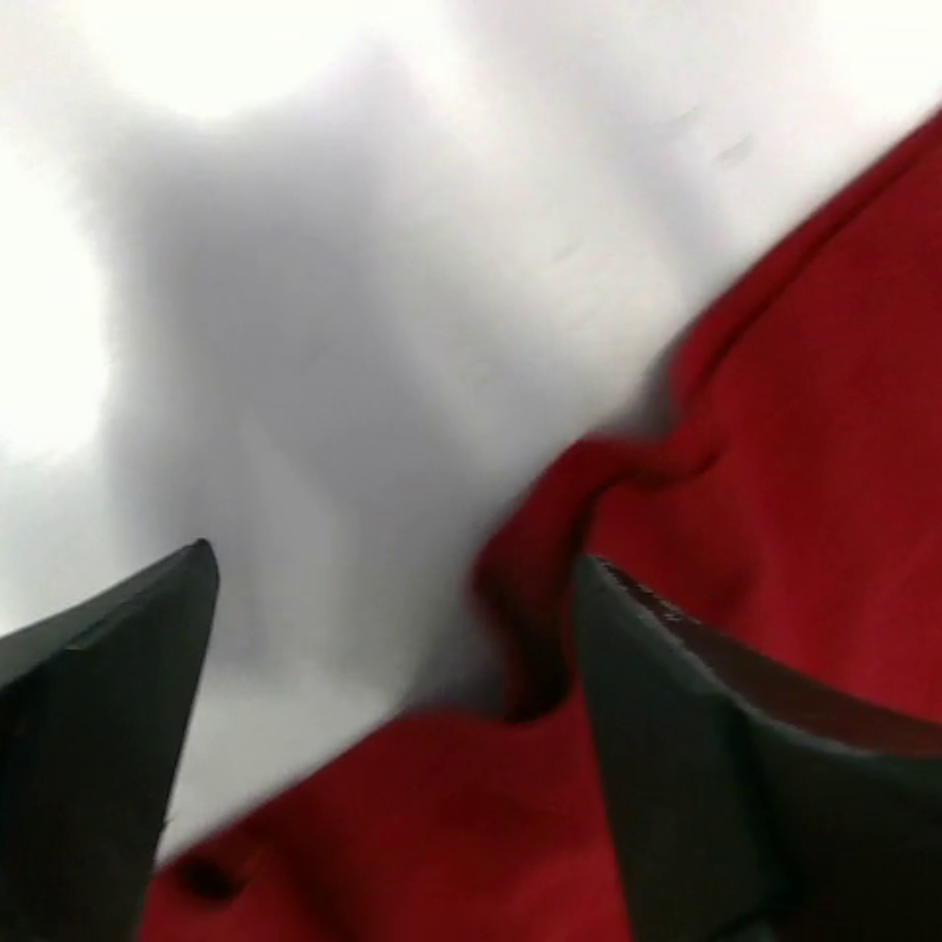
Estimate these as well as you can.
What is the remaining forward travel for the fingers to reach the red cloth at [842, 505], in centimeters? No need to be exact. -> That'd be 3 cm.
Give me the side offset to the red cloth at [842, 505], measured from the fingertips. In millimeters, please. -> Roughly 106 mm to the right for the red cloth at [842, 505].
